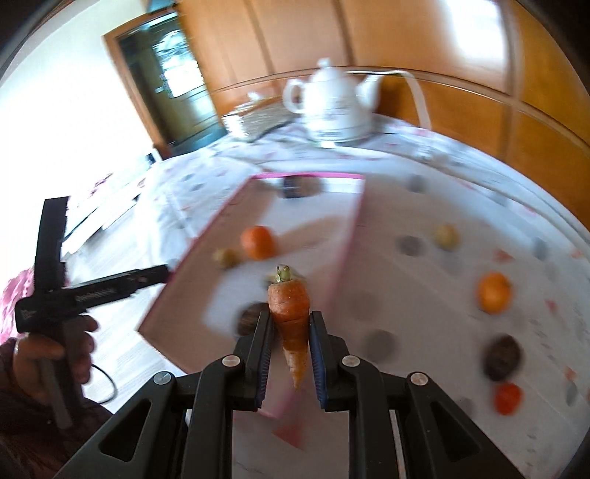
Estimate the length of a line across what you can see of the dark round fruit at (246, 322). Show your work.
Physical size ~ 3.5 cm
Edges: (239, 336), (259, 302)
Size in the image = sqrt((259 - 239)**2 + (336 - 302)**2) = 39 px
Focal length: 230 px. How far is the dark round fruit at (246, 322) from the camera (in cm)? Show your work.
Depth = focal length * physical size / size in the image = 230 * 3.5 / 39 = 20.6 cm
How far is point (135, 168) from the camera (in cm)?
170.5
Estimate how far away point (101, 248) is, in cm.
164.4
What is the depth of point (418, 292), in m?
0.193
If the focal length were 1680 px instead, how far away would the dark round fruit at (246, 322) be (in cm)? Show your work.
Depth = focal length * physical size / size in the image = 1680 * 3.5 / 39 = 150.8 cm
